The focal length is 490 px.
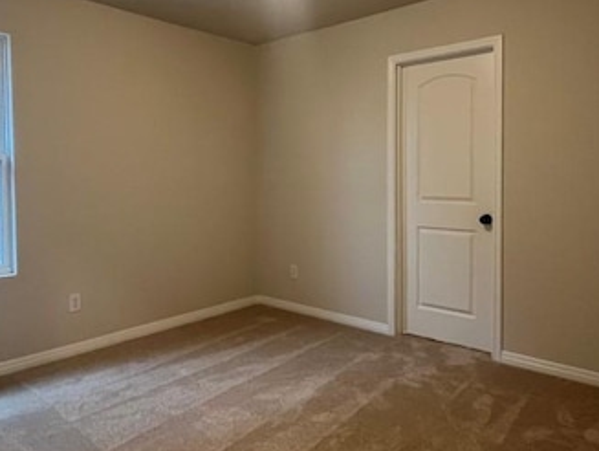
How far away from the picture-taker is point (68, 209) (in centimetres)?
344

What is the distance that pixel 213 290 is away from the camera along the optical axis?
14.7ft

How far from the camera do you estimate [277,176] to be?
4.58 m

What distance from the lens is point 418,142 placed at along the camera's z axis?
3665 millimetres

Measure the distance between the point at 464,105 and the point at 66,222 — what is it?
289 centimetres

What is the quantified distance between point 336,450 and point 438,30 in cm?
276

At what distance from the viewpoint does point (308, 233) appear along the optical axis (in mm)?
4399

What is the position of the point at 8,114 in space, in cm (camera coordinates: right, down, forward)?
(-186, -72, 312)

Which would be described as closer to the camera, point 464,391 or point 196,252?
point 464,391

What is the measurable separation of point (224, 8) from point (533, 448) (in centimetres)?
333

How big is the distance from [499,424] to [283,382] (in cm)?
120

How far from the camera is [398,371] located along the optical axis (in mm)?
3194

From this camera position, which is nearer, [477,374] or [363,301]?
[477,374]

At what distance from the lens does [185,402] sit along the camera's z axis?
278cm

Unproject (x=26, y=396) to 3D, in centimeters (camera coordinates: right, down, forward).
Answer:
(-153, 95, 286)

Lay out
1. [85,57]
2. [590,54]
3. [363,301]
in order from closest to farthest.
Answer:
[590,54] → [85,57] → [363,301]

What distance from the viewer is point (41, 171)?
328cm

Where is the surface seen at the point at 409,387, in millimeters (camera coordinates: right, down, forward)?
(644, 929, 2955)

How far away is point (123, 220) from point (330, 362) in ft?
6.06

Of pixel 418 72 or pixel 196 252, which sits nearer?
pixel 418 72

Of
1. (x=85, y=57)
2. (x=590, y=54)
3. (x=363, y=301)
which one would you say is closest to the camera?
(x=590, y=54)

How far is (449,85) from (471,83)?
0.54 feet

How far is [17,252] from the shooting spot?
10.5 feet
